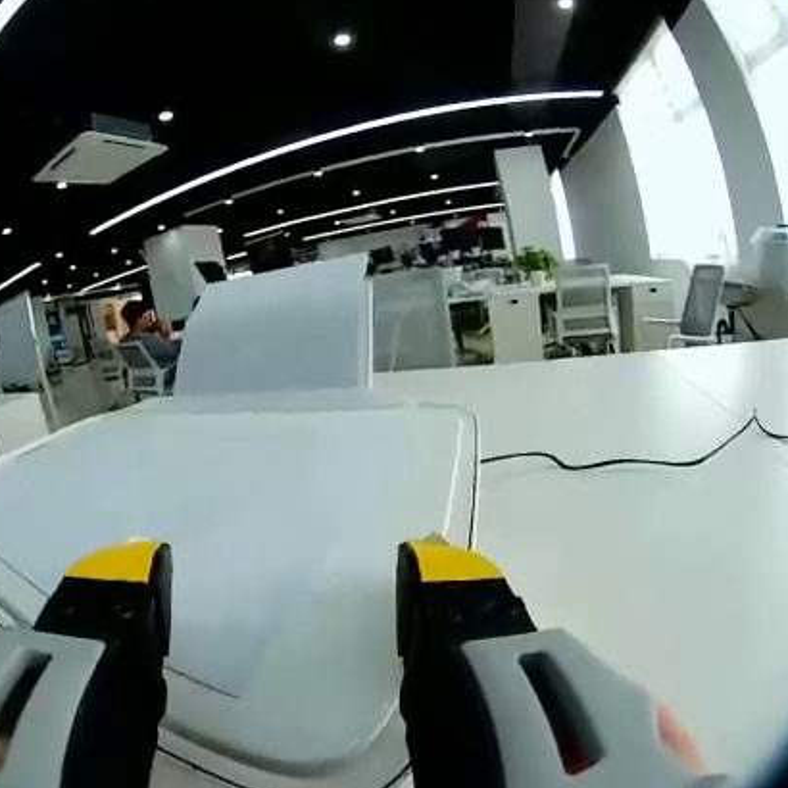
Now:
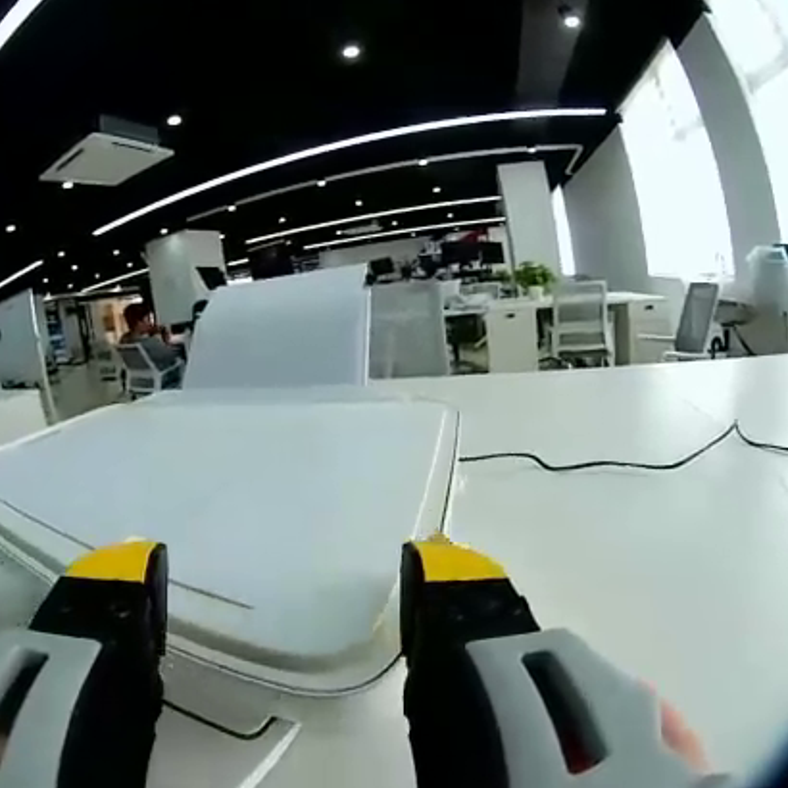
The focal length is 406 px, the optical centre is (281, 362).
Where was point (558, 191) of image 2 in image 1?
[556, 174]
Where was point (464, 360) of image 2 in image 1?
[468, 348]
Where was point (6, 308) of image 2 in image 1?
[3, 312]
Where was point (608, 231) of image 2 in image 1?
[608, 214]
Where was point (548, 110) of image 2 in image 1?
[544, 94]
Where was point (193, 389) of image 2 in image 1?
[187, 394]
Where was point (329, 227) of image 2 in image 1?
[327, 218]
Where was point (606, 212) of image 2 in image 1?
[605, 195]
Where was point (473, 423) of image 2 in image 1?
[486, 423]
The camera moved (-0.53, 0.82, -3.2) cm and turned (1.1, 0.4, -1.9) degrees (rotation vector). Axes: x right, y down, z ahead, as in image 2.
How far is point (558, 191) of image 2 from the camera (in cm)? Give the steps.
Match in image 1: (556, 174)
Lens distortion: too large to triangulate
Depth ≈ 486.1 cm
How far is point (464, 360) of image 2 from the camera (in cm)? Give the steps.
Match in image 1: (468, 348)
Lens distortion: too large to triangulate
Depth ≈ 376.3 cm
